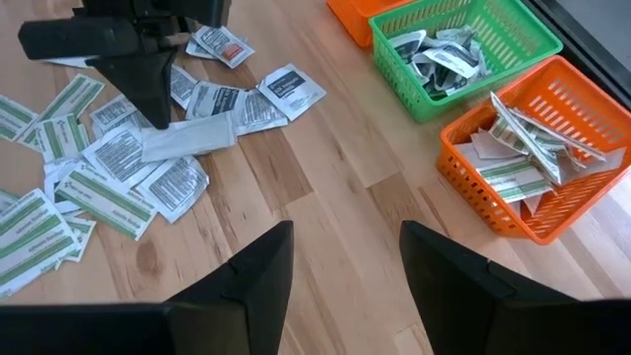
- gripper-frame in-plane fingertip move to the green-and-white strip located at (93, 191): Left: 21.6 cm, down: 5.7 cm.
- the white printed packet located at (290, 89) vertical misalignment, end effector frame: Up: 2.5 cm.
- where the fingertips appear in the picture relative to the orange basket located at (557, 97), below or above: Below.
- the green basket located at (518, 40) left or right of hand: Right.
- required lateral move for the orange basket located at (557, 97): Right.
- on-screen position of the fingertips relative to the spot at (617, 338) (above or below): Above.
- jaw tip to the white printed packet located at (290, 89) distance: 25.1 cm.
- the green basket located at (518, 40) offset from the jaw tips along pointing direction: 25.7 cm.
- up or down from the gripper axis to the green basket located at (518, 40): Up.
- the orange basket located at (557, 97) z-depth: 30.1 cm.
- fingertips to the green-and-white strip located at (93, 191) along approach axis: 16.5 cm.
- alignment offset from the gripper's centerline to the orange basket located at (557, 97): Right: 21.5 cm, up: 2.1 cm.
